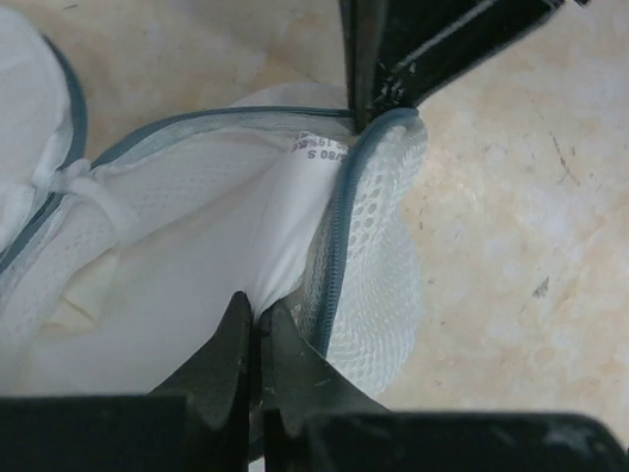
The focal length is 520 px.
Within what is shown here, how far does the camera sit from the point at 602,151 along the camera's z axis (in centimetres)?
29.1

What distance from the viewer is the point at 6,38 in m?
0.229

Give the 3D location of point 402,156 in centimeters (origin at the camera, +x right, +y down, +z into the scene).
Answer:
(2.7, -2.5, 16.7)

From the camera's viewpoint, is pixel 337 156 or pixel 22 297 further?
pixel 22 297

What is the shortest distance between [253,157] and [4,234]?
0.390 feet

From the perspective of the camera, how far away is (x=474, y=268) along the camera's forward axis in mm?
277

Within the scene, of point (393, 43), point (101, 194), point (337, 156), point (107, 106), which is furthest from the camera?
point (107, 106)

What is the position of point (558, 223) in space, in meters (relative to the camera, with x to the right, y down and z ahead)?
(0.127, -0.007, 0.286)

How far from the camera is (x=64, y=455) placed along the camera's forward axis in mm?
30

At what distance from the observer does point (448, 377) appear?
0.273 m

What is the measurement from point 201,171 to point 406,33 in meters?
0.089

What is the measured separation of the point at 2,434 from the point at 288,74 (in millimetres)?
253

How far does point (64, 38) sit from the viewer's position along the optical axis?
9.70 inches

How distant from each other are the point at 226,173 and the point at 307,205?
0.227 feet

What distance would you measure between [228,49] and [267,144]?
90 millimetres

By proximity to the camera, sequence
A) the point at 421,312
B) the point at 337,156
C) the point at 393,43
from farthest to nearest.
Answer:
the point at 421,312, the point at 393,43, the point at 337,156

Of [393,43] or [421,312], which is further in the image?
[421,312]

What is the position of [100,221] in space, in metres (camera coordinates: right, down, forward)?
(-0.090, -0.006, 0.209)

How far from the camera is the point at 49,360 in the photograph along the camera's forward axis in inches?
8.37

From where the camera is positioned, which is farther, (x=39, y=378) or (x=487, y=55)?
(x=39, y=378)

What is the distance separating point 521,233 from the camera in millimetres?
282

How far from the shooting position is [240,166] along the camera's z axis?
0.197 meters

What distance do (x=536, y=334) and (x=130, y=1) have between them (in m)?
0.271
